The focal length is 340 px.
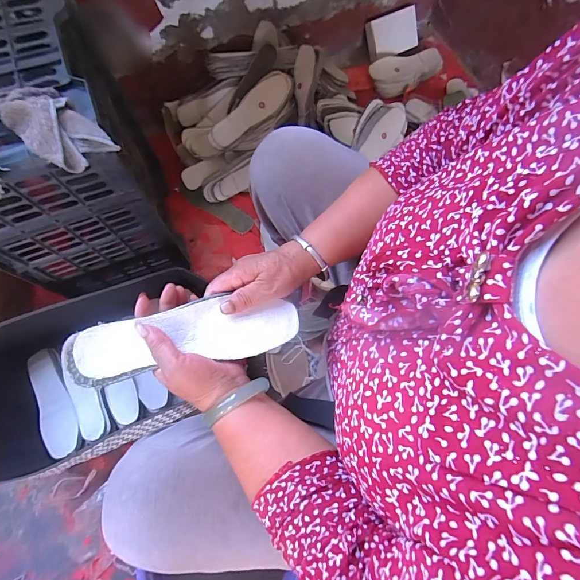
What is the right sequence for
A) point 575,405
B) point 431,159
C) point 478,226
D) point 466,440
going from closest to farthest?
point 575,405
point 466,440
point 478,226
point 431,159

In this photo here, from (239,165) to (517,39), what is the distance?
0.79 metres

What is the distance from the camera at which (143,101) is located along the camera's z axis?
0.90m

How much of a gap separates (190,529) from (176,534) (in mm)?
12

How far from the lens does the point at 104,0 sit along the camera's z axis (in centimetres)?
70.0

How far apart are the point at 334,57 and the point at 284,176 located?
0.88 metres

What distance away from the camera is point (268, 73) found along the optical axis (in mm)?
874

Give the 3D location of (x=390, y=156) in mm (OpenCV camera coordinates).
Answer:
(111, -147, 380)

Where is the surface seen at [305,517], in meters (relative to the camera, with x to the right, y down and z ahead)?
(0.013, 0.186, 0.277)

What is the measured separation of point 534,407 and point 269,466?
0.22 metres

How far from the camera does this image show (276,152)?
1.426ft

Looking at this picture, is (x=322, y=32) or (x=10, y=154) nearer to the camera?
(x=10, y=154)

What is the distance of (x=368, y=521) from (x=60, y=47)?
0.68m

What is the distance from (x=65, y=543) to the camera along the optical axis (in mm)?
694

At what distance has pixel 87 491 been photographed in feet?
2.36

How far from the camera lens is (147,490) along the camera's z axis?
12.20 inches

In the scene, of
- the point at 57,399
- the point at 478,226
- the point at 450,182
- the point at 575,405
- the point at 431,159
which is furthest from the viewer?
the point at 57,399

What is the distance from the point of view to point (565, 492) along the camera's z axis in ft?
0.45

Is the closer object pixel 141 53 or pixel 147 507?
pixel 147 507

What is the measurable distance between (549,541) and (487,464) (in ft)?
0.11

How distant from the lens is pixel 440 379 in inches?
7.97

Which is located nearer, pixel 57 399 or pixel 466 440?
pixel 466 440

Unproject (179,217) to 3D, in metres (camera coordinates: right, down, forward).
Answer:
(-0.293, -0.193, 0.916)
